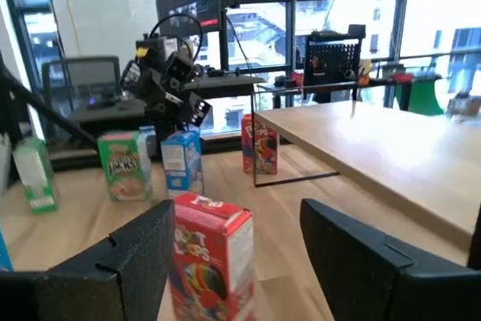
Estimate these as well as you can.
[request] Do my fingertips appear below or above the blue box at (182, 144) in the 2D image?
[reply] below
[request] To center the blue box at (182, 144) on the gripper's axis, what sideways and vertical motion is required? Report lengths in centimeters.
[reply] left by 6.2, then down by 7.8
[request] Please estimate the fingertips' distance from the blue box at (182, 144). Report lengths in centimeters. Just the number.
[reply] 35.0
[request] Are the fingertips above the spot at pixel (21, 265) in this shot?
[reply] yes
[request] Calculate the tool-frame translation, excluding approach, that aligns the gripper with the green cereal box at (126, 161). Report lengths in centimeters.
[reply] left by 17.0, then down by 12.8
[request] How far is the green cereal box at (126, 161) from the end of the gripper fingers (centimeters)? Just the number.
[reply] 44.3
